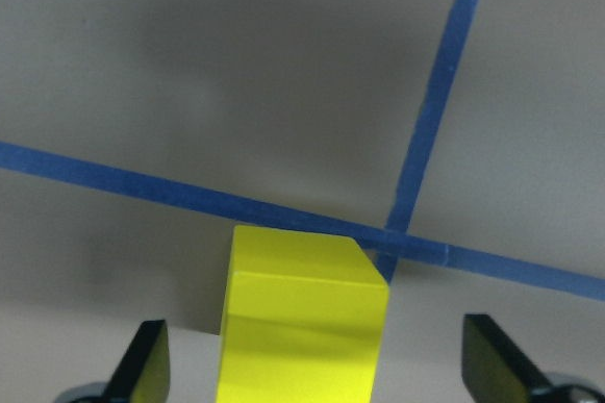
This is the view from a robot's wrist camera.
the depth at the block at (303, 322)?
0.147 meters
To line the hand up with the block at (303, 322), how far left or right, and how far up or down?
0.004 meters left, 0.008 meters up
